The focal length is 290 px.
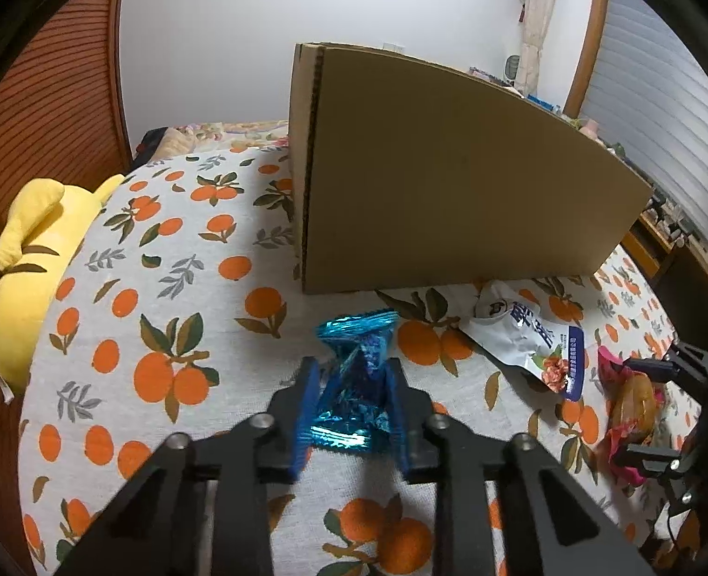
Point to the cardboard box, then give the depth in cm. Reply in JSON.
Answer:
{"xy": [449, 179], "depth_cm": 11.2}

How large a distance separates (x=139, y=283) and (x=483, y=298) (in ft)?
0.720

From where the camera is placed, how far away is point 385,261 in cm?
14.9

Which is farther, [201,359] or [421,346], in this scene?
[421,346]

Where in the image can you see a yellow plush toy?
[35,253]

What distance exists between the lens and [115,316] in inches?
4.89

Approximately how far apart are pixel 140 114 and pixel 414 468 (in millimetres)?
2222

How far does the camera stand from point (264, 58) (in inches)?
51.68

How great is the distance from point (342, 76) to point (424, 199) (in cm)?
6.5

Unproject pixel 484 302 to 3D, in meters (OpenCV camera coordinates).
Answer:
(0.082, 0.009, 0.167)

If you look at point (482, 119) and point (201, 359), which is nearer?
point (482, 119)

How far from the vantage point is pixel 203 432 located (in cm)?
9.9

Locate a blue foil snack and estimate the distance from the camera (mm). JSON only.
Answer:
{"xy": [356, 337], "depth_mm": 114}

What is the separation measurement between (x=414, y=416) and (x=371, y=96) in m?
0.104

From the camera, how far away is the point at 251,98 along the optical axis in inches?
59.09

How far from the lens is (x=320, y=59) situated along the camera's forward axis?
6.8 centimetres

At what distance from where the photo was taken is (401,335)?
0.150 m

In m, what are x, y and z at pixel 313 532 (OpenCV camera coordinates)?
(-0.016, 0.094, 0.080)

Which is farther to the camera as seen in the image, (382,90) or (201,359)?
(201,359)

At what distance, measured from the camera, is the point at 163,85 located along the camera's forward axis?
3.864 feet
